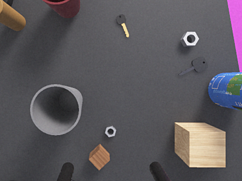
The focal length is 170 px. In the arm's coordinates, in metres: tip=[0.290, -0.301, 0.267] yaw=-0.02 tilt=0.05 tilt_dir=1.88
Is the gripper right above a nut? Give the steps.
Nut: at (112, 133)
Going straight down, the gripper lands at: (106, 116)
Offset right in the picture ≈ 0.011 m
Offset up in the picture ≈ -0.032 m
Picture right, in the arm's axes = (cos(yaw), sin(yaw)) = (cos(-0.02), sin(-0.02)) = (1.000, -0.020)
Picture up, in the arm's axes = (-sin(yaw), cos(yaw)) = (0.020, 1.000)
Move = offset right * picture right + offset up * picture up = 0.011 * (1.000, -0.020) + (-0.032) * (0.020, 1.000) = (0.010, -0.032) m
Goal = tip + move = (0.290, -0.301) + (0.010, -0.032) = (0.300, -0.333) m
Length of the move = sqrt(0.010^2 + (-0.032)^2) = 0.034 m
Lined up (within 0.02 m)? 0.034 >= 0.02, so no
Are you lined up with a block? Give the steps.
Block: at (99, 157)
Going straight down, the gripper lands at: (106, 116)
Offset right in the picture ≈ -0.015 m
Offset up in the picture ≈ -0.069 m
Picture right, in the arm's axes = (cos(yaw), sin(yaw)) = (cos(-0.02), sin(-0.02)) = (1.000, -0.020)
Picture up, in the arm's axes = (-sin(yaw), cos(yaw)) = (0.020, 1.000)
Move = offset right * picture right + offset up * picture up = -0.015 * (1.000, -0.020) + (-0.069) * (0.020, 1.000) = (-0.016, -0.069) m
Goal = tip + move = (0.290, -0.301) + (-0.016, -0.069) = (0.274, -0.370) m
Length of the move = sqrt((-0.016)^2 + (-0.069)^2) = 0.071 m
Lined up (within 0.02 m)? 0.071 >= 0.02, so no
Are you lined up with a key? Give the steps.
Key: at (122, 22)
Going straight down, the gripper lands at: (106, 116)
Offset right in the picture ≈ 0.032 m
Offset up in the picture ≈ 0.188 m
Picture right, in the arm's axes = (cos(yaw), sin(yaw)) = (cos(-0.02), sin(-0.02)) = (1.000, -0.020)
Picture up, in the arm's axes = (-sin(yaw), cos(yaw)) = (0.020, 1.000)
Move = offset right * picture right + offset up * picture up = 0.032 * (1.000, -0.020) + 0.188 * (0.020, 1.000) = (0.036, 0.187) m
Goal = tip + move = (0.290, -0.301) + (0.036, 0.187) = (0.326, -0.114) m
Length of the move = sqrt(0.036^2 + 0.187^2) = 0.190 m
Lined up (within 0.02 m)? 0.190 >= 0.02, so no
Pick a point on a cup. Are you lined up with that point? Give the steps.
Cup: at (56, 109)
Going straight down, the gripper lands at: (106, 116)
Offset right in the picture ≈ -0.092 m
Offset up in the picture ≈ 0.021 m
Picture right, in the arm's axes = (cos(yaw), sin(yaw)) = (cos(-0.02), sin(-0.02)) = (1.000, -0.020)
Picture up, in the arm's axes = (-sin(yaw), cos(yaw)) = (0.020, 1.000)
Move = offset right * picture right + offset up * picture up = -0.092 * (1.000, -0.020) + 0.021 * (0.020, 1.000) = (-0.092, 0.023) m
Goal = tip + move = (0.290, -0.301) + (-0.092, 0.023) = (0.198, -0.278) m
Length of the move = sqrt((-0.092)^2 + 0.023^2) = 0.095 m
Lined up (within 0.02 m)? 0.095 >= 0.02, so no
